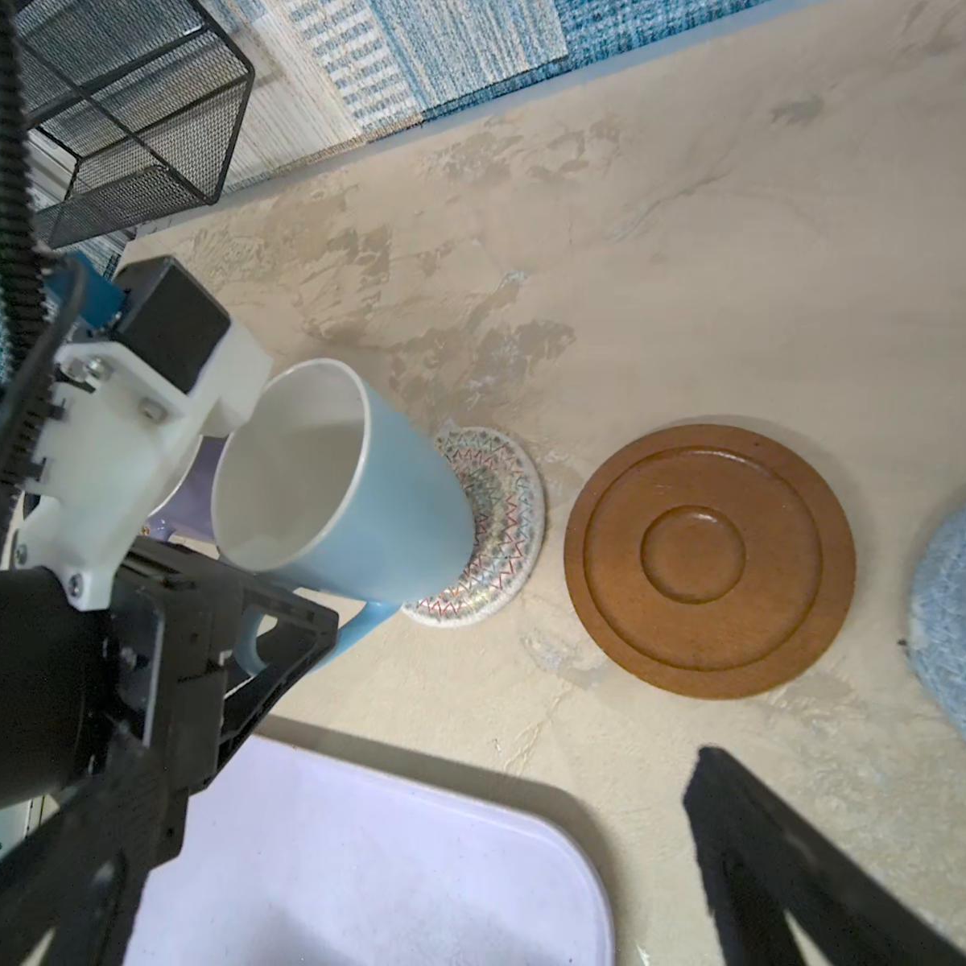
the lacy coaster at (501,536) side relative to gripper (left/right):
right
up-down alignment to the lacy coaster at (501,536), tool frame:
66 mm down
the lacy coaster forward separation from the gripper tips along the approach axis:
177 mm
